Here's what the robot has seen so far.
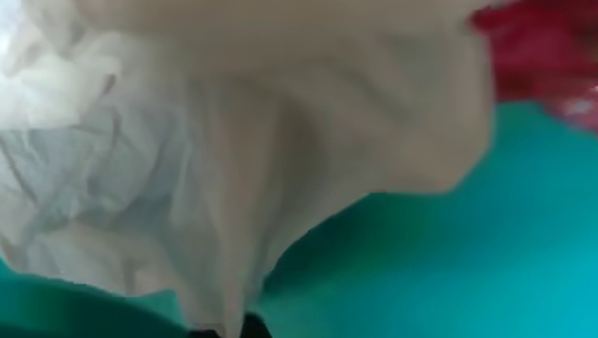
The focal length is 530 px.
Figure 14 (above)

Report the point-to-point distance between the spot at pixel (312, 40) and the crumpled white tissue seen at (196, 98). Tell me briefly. Best guess: 21 mm.
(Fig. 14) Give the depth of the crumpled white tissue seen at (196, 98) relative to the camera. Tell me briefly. Somewhere near 84 mm.
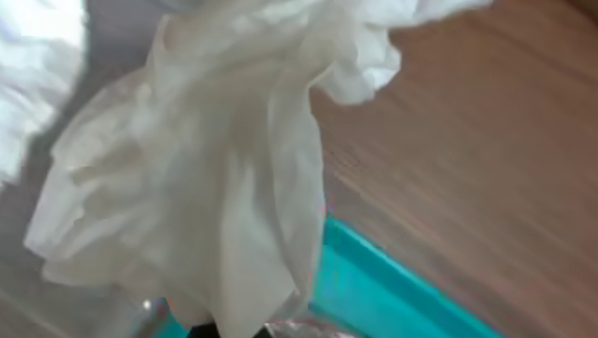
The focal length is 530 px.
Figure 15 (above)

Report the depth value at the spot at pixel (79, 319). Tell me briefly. It's 269 mm away.
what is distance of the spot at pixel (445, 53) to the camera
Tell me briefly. The depth is 311 mm.
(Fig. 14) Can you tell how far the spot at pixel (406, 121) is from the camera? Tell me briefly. Roughly 90 mm from the viewpoint.
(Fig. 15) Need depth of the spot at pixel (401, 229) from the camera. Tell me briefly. Roughly 302 mm.
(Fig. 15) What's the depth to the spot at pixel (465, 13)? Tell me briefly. Maybe 315 mm.
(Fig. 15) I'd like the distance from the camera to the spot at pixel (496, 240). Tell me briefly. It's 310 mm away.
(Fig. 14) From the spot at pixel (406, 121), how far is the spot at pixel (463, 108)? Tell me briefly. Estimated: 9 mm.
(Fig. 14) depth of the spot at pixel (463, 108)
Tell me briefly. Approximately 89 mm.
